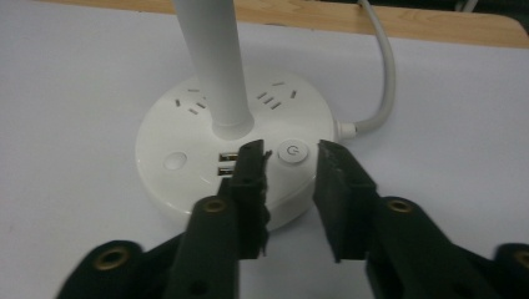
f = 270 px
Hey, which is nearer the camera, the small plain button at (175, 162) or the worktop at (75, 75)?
The nearer one is the small plain button.
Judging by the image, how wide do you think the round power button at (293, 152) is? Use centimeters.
Looks like 1.6 centimeters.
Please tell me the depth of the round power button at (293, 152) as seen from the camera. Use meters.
The camera is 0.142 meters from the round power button at (293, 152).
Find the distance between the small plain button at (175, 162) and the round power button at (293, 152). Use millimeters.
Somewhere around 64 millimeters.
